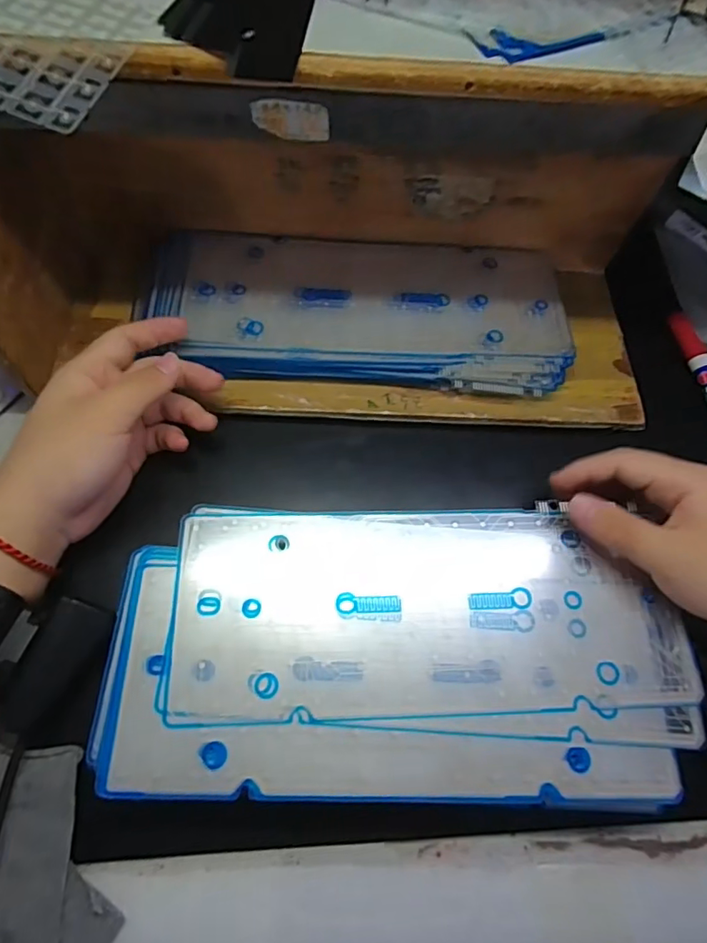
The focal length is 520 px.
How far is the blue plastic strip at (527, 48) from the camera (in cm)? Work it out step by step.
Opposite edges: (464, 35), (606, 39)
Actual span ~ 6.1 cm
Span in the image = sqrt((606 - 464)**2 + (39 - 35)**2) = 142 px
Distance = focal length * actual span / span in the image = 520 * 6.1 / 142 = 22.3 cm
